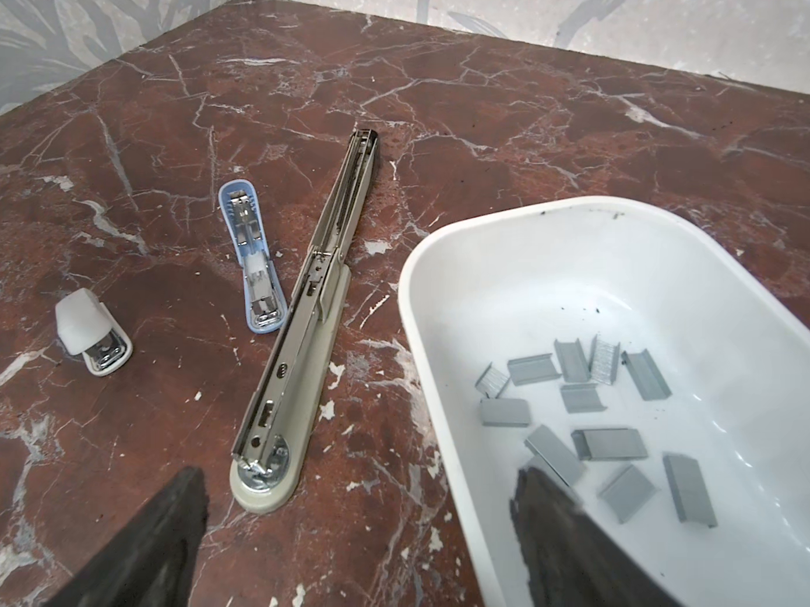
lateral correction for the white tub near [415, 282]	right
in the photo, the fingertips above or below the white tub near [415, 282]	below
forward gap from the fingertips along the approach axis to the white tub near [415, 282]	12 centimeters
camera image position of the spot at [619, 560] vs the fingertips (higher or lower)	lower
